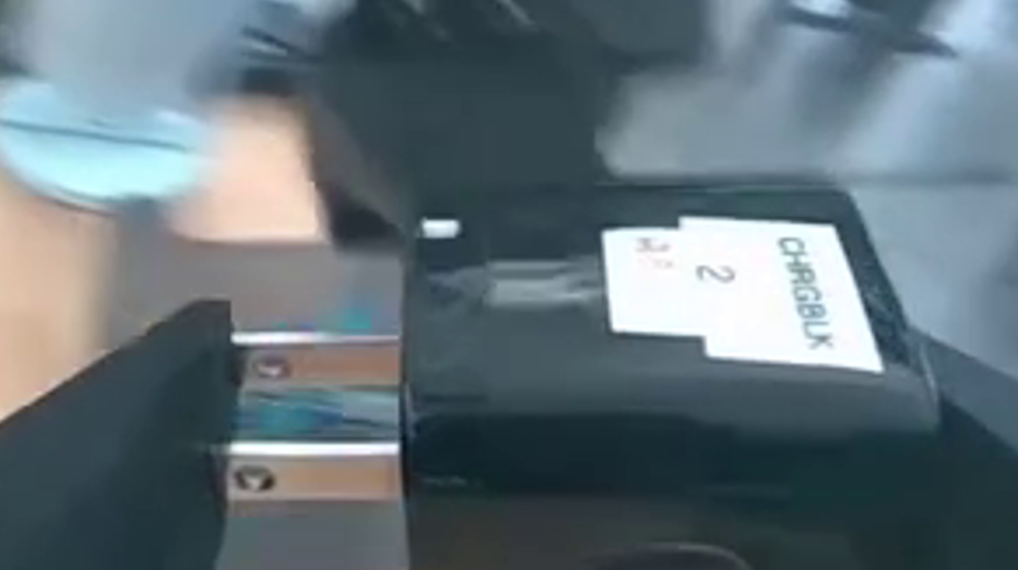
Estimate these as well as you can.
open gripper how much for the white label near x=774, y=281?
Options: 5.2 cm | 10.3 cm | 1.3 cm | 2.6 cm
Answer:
1.3 cm
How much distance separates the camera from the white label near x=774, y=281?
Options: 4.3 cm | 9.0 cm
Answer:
9.0 cm
